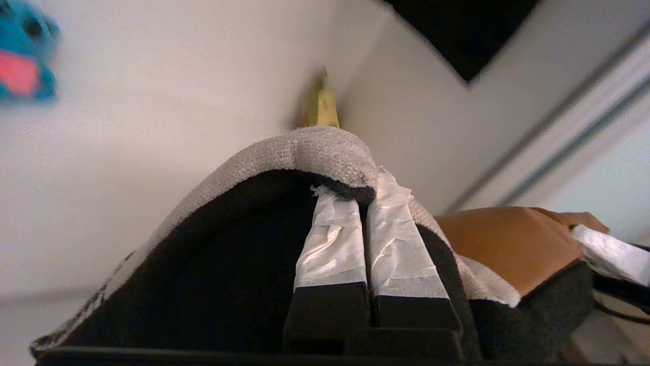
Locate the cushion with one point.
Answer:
[203, 244]

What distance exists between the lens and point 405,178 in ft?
2.39
